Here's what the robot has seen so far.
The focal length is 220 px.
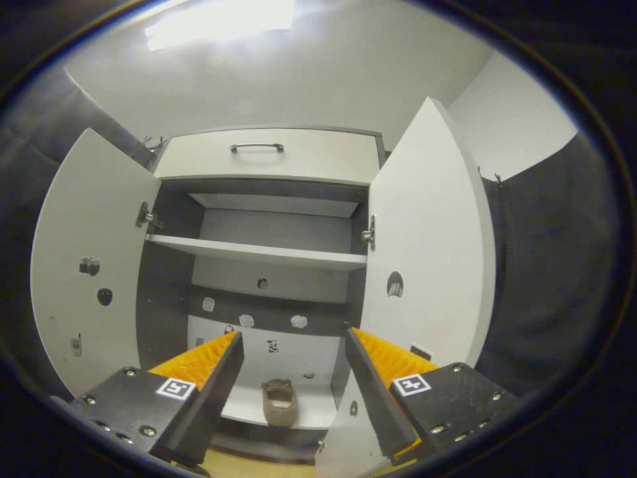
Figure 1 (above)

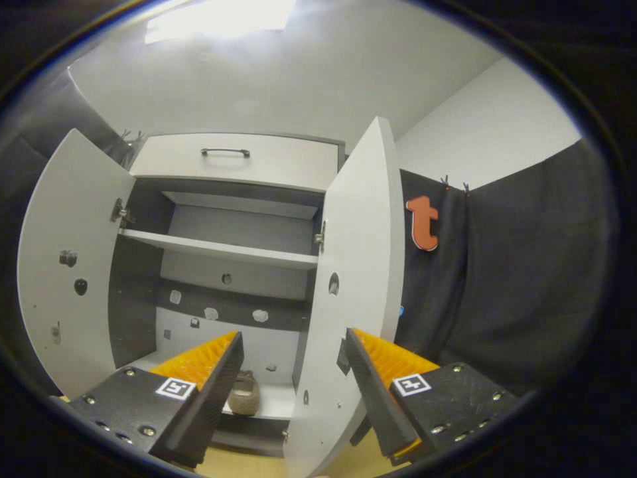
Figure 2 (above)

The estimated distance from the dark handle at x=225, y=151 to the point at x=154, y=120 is 112 in.
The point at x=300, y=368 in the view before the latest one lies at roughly 22 in from the camera.
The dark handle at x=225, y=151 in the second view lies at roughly 17 in from the camera.
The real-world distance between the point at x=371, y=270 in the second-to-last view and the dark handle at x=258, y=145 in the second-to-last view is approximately 14 in.
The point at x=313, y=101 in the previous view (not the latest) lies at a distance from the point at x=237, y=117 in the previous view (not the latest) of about 26 in.
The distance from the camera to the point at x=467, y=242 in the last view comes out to 35 in.
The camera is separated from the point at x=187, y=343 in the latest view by 21 in.
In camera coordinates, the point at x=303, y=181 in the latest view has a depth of 18 in.
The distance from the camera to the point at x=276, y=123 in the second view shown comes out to 92 in.
